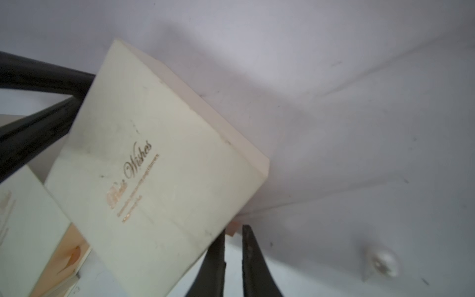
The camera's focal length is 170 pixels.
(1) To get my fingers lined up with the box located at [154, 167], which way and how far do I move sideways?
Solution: 0.04 m to the left
